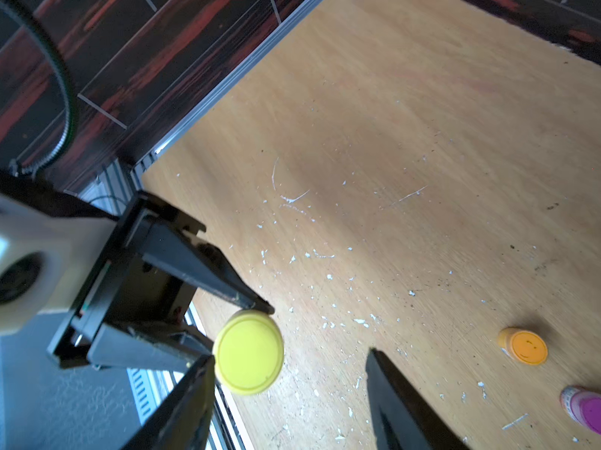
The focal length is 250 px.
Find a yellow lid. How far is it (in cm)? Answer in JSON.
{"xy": [248, 349], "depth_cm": 11.6}
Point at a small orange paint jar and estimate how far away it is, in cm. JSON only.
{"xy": [524, 345], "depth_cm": 27.3}
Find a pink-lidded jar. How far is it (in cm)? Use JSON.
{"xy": [581, 400], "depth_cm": 25.1}
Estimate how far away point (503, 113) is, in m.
0.372
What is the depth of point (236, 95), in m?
0.579
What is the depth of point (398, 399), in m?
0.066
